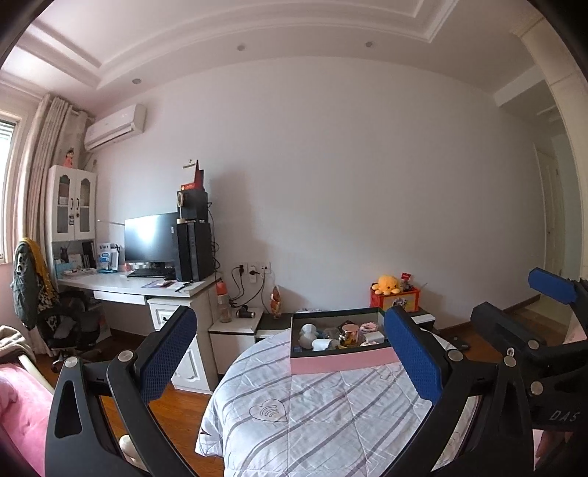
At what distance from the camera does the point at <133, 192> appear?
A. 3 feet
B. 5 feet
B
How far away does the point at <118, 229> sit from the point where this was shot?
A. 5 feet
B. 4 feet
A
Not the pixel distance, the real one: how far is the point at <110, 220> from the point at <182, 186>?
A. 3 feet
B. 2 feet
A
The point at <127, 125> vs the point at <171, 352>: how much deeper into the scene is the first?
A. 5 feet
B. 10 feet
A
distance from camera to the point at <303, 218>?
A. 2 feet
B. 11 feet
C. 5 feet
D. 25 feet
C
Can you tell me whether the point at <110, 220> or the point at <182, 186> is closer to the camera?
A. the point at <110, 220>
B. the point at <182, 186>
B
